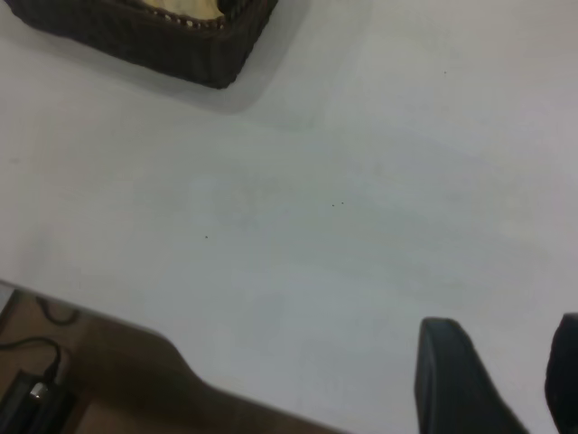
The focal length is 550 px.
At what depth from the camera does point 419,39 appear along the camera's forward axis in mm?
557

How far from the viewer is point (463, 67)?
0.541m

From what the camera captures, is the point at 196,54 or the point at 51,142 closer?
the point at 196,54

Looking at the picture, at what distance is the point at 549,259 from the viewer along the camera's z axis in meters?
0.452

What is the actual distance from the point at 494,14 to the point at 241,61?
0.270 m

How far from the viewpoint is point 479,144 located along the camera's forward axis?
1.648 ft

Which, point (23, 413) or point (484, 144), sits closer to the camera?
point (484, 144)

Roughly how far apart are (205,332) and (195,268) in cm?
5.5

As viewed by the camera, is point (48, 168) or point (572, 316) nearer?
point (572, 316)

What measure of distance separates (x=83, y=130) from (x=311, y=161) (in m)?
0.213

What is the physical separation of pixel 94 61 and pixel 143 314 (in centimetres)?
26.7

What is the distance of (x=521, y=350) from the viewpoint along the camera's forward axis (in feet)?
1.381

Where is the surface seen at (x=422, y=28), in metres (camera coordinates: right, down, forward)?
(0.140, -0.197, 0.563)

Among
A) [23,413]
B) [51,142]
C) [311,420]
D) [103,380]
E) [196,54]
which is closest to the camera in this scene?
[311,420]

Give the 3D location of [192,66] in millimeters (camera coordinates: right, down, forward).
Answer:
(-82, -140, 496)

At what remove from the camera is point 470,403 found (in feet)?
0.295

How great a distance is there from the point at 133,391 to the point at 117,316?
3.129ft

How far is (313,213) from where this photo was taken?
0.472m

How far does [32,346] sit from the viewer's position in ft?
4.449

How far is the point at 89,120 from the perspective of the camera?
51.7 cm

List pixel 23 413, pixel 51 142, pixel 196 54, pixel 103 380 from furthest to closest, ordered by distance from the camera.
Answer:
pixel 103 380 > pixel 23 413 > pixel 51 142 > pixel 196 54

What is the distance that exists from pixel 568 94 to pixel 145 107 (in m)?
0.401

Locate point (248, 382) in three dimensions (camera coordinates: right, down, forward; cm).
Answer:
(-2.6, 12.0, 41.2)
